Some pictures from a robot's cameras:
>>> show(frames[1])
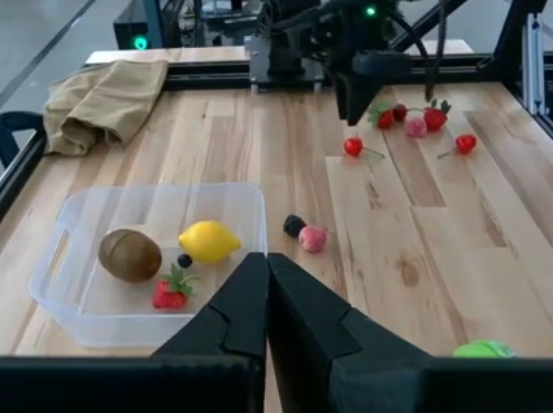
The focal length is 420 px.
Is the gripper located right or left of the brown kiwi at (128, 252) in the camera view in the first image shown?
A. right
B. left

A

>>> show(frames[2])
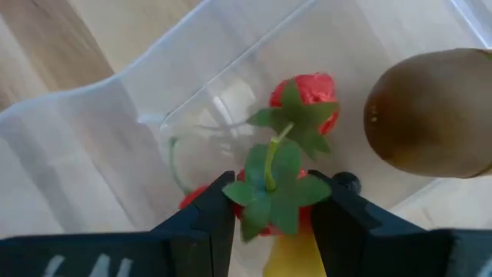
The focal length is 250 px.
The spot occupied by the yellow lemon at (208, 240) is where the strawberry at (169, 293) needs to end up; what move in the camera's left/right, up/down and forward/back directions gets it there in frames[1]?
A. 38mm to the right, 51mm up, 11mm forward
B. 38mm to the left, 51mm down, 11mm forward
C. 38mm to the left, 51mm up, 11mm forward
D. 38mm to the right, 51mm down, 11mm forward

A

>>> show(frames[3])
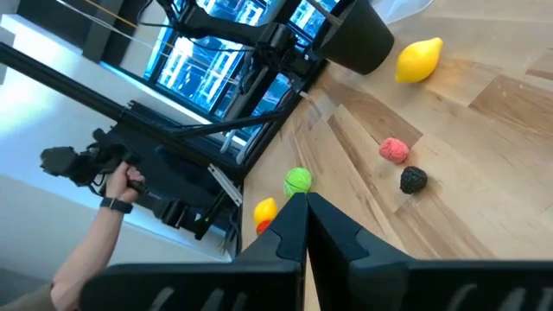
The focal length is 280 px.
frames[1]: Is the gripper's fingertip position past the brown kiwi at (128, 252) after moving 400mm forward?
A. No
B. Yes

B

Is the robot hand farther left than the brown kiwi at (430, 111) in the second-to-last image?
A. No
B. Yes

B

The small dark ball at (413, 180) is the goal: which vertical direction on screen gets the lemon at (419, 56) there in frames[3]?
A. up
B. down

B

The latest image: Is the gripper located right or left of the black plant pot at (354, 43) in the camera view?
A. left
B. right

A

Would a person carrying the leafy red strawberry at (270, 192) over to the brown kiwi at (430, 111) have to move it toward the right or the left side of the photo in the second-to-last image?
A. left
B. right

B

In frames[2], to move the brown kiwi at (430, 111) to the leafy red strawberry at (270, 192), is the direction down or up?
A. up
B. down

B

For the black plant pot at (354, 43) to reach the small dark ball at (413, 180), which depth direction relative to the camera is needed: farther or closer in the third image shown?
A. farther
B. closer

B

